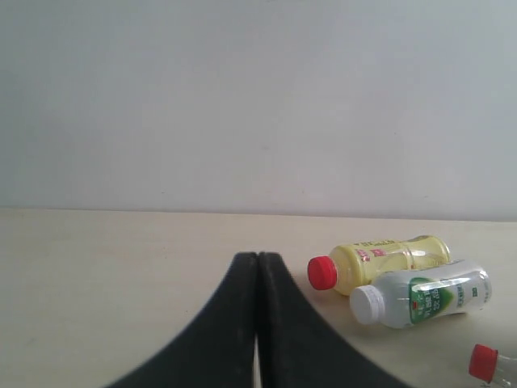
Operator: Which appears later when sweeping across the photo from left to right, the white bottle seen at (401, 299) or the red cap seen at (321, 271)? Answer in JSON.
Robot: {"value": "the white bottle"}
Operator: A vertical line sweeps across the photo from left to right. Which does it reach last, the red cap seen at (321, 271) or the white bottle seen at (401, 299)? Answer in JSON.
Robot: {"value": "the white bottle"}
